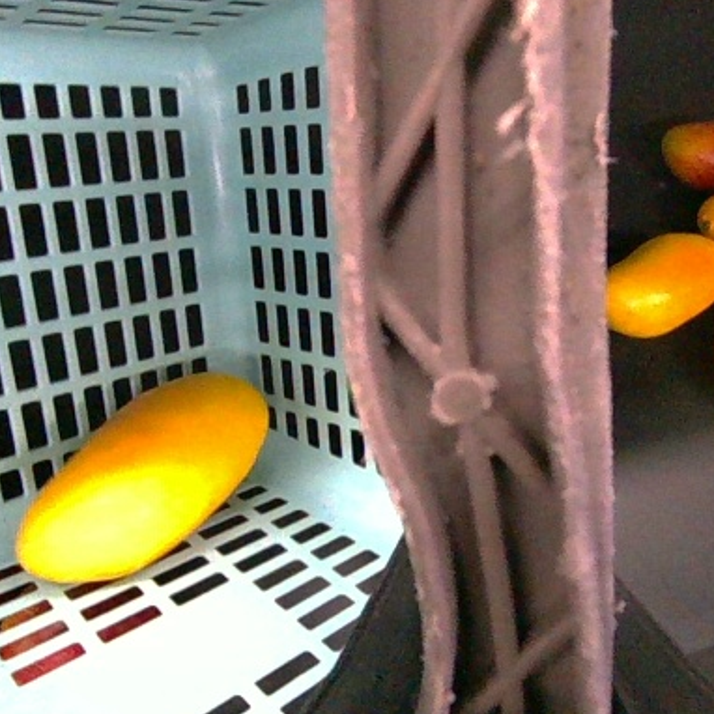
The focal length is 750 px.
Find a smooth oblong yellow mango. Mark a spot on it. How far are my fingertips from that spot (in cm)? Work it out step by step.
Where the fingertips would meet: pixel (478, 492), depth ≈ 10.2 cm
Smooth oblong yellow mango: pixel (165, 462), depth ≈ 28.8 cm
Ahead = object depth − fingertip depth = 28.8 − 10.2 = 18.6 cm
Right of the fingertips ≈ -10.2 cm
Down from the fingertips ≈ 2.3 cm
Straight-line distance = √(ahead² + right² + down²) = √(18.6² + (-10.2)² + 2.3²) = 21.3 cm
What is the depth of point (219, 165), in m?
0.33
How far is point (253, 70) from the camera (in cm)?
30.0
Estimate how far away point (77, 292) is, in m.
0.31
